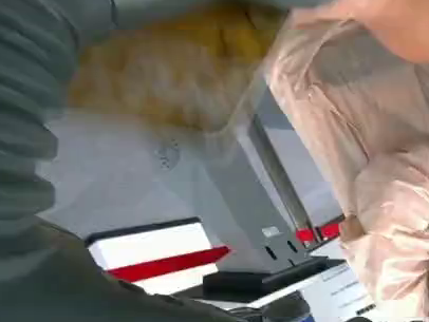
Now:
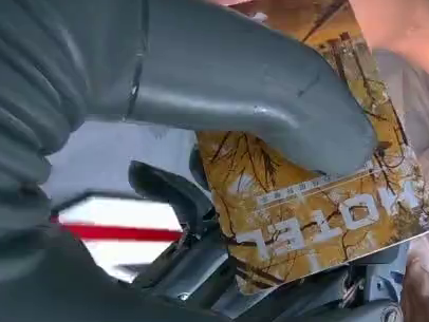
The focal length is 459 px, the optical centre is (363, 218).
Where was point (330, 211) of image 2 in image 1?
moved
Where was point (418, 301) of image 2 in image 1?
out of view
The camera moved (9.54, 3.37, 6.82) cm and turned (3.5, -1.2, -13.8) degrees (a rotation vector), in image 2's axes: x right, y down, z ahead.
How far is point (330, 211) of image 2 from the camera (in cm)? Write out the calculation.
In image 1: it moved, so can't triangulate
Depth by eye ≈ 12.4 cm
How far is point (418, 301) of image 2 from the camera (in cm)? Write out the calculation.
In image 1: out of view, so can't triangulate
Depth by eye ≈ 70.1 cm
